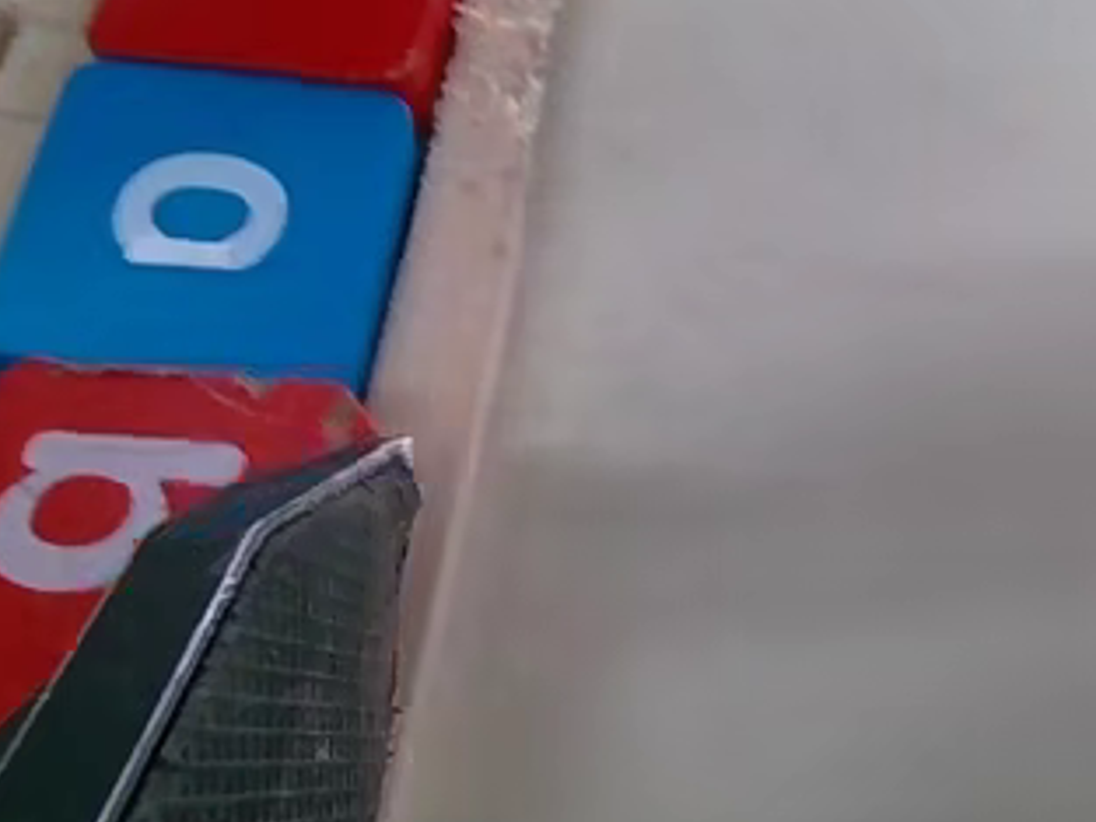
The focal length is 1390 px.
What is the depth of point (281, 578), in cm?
7.6
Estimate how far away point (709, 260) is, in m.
0.14
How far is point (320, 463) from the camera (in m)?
0.09
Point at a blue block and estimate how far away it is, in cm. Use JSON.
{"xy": [208, 218], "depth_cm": 12.0}
